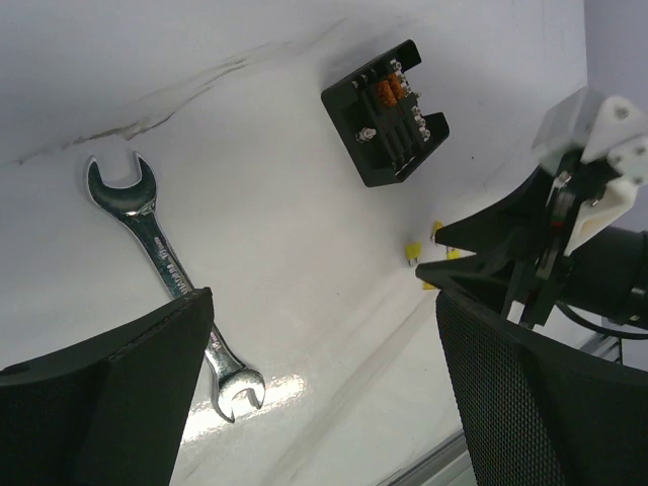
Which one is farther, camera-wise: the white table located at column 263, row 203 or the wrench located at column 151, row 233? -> The white table is further.
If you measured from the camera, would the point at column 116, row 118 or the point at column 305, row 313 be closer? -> Should be the point at column 116, row 118.
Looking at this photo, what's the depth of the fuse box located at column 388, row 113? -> Approximately 30.0 cm.
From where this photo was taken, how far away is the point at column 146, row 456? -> Somewhere near 9.7 cm.
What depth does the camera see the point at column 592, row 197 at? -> Its depth is about 18.5 cm.
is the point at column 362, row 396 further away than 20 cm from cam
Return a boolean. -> True
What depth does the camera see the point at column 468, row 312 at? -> It's about 11.8 cm away.
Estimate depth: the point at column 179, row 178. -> Approximately 22.8 cm.
